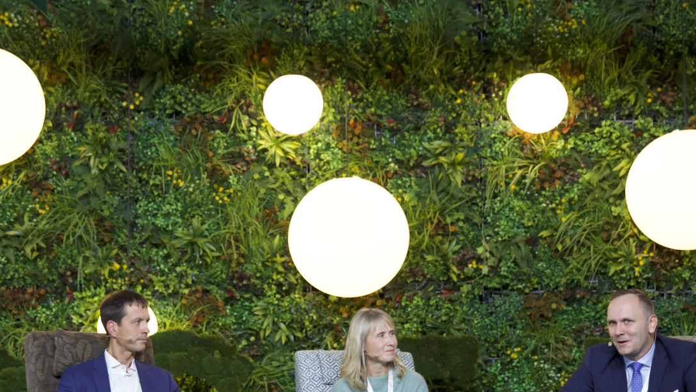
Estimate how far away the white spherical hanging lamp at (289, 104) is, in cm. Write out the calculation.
Opposite edges: (293, 74), (293, 135)
True size ≈ 30.1 cm
Apparent size = 135 − 74 = 61 px
Focal length ≈ 1050 px
Distance from the camera = focal length × true size ÷ apparent size = 1050 × 30.1 ÷ 61 = 518.1 cm
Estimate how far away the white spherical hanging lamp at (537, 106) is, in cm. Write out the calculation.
Opposite edges: (506, 103), (568, 103)
True size ≈ 30.3 cm
Apparent size = 568 − 506 = 62 px
Distance from the camera = focal length × true size ÷ apparent size = 1050 × 30.3 ÷ 62 = 513.1 cm
